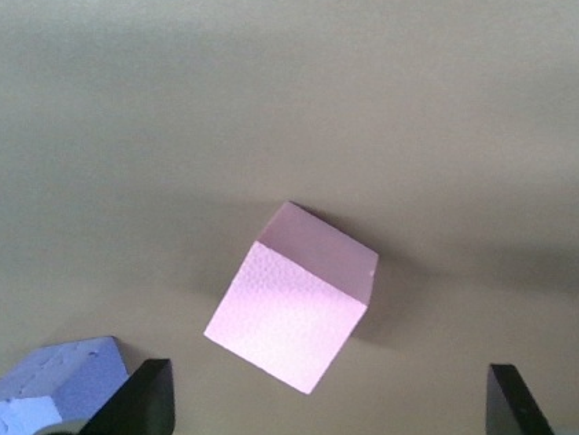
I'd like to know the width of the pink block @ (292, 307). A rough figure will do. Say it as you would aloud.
six centimetres
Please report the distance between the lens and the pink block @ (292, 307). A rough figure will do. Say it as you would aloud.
twenty-five centimetres
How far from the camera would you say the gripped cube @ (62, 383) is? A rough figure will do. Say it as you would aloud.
thirty centimetres
